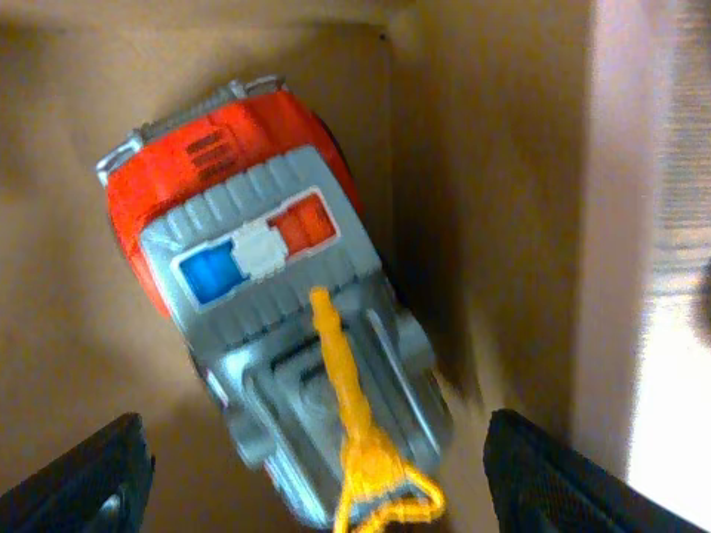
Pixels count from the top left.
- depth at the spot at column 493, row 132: 3.9 inches
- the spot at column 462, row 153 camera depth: 4.4 inches
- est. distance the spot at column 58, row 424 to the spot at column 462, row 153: 5.9 inches
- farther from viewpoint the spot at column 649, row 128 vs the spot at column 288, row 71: The spot at column 288, row 71
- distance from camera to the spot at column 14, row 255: 5.5 inches
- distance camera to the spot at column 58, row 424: 6.0 inches
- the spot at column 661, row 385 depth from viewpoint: 8.6 inches
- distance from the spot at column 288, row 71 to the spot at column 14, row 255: 4.0 inches
